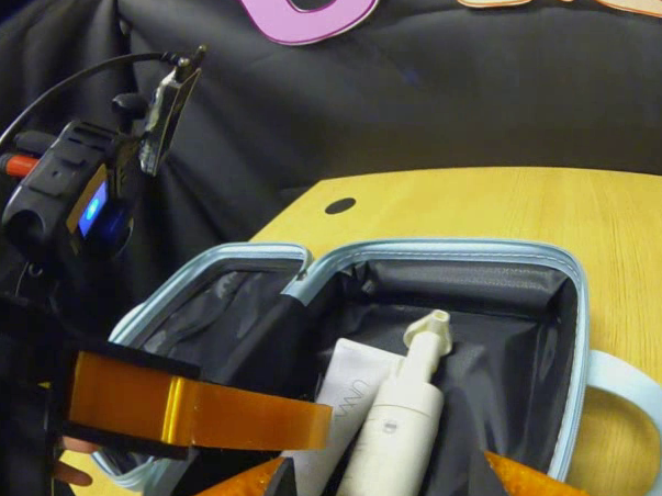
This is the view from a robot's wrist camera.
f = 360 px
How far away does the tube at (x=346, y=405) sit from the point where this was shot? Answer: 0.221 meters
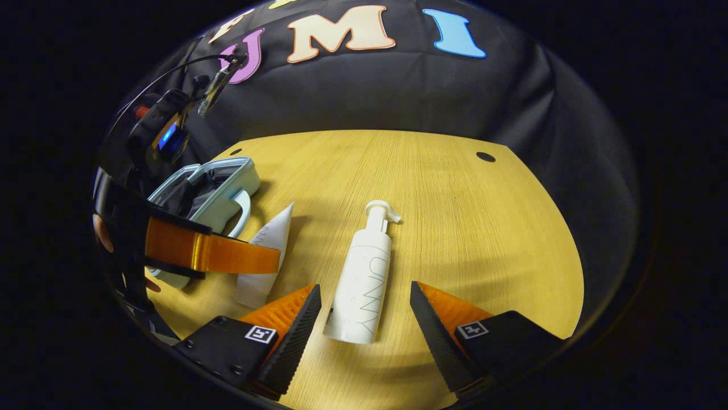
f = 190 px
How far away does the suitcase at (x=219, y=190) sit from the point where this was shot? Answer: 0.223 meters
